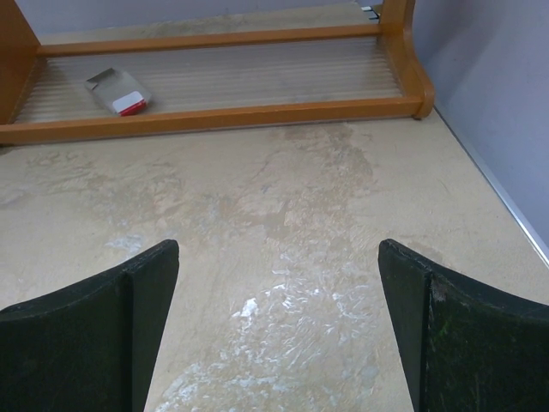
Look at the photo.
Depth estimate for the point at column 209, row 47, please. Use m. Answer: 0.471m
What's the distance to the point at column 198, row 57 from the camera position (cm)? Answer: 46.2cm
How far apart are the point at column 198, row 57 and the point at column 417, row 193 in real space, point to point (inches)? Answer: 13.5in
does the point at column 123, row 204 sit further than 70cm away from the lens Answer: no
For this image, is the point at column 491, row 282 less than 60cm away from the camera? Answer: yes
